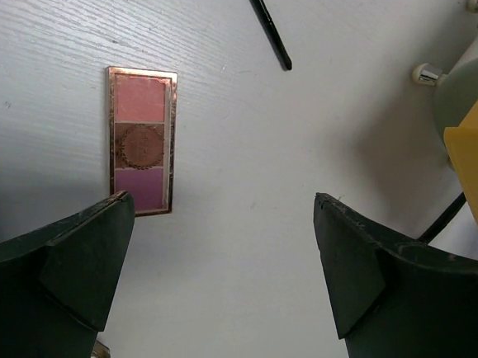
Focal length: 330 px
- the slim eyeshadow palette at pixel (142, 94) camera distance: 0.225m
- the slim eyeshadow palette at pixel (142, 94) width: 0.045m
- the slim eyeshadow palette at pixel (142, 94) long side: 0.107m
